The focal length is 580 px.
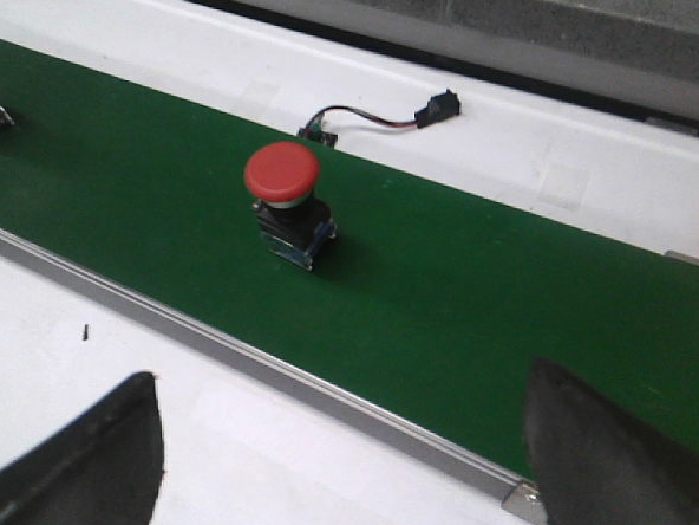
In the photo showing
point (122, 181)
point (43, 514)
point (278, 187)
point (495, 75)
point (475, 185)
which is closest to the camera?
point (43, 514)

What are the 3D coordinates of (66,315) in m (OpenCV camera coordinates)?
(-0.207, 0.038, 0.425)

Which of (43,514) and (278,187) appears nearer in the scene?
(43,514)

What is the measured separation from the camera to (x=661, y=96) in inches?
18.07

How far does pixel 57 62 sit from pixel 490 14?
344 millimetres

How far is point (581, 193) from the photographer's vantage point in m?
0.440

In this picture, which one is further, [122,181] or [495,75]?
[495,75]

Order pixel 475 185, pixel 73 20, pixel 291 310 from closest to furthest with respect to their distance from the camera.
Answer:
pixel 291 310, pixel 475 185, pixel 73 20

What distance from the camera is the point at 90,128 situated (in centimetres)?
42.2

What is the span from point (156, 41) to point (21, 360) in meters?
0.332

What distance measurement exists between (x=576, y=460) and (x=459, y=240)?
0.260 meters

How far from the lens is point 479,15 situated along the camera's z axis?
45.3cm

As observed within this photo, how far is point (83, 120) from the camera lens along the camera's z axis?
0.427 meters

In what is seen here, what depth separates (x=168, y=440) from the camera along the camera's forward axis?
372mm

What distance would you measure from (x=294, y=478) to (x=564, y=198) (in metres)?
0.276

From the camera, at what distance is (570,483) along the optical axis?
0.096 metres

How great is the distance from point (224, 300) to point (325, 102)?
24.5 cm

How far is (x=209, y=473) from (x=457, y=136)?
315 mm

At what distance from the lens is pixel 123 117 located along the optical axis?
0.425 metres

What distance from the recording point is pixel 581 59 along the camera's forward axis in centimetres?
46.1

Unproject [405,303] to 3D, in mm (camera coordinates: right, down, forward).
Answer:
(32, 23, 330)

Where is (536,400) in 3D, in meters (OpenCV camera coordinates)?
(0.034, 0.025, 0.108)
